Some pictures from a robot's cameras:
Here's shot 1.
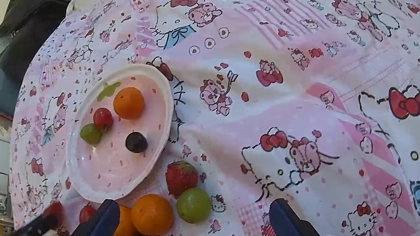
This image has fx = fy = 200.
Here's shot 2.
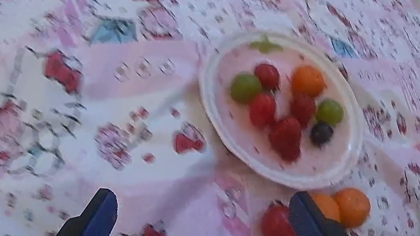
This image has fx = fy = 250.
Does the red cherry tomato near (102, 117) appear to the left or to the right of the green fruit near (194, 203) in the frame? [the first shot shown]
left
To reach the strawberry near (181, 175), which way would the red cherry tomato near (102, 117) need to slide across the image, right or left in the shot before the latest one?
right
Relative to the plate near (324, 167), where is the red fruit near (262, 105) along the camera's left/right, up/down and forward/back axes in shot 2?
left: 6.7 cm, up: 6.2 cm, back: 0.2 cm
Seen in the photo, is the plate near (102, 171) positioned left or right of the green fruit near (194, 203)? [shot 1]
left
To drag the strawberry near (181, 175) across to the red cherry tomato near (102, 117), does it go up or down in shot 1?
up
